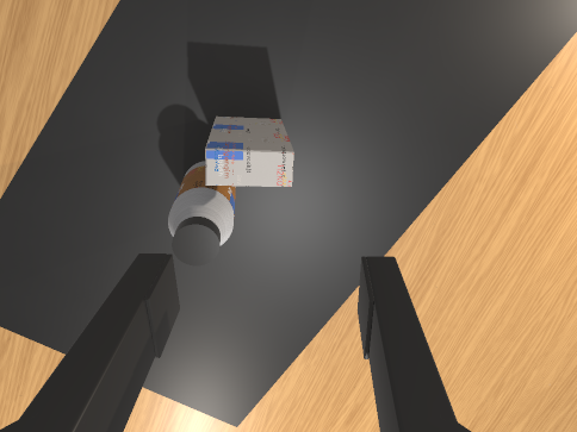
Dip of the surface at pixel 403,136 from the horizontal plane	0 degrees
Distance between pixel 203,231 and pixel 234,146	58 mm
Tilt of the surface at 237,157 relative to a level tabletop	1 degree
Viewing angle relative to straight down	24 degrees
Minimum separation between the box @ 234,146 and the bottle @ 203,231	16 mm
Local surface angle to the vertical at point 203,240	90 degrees
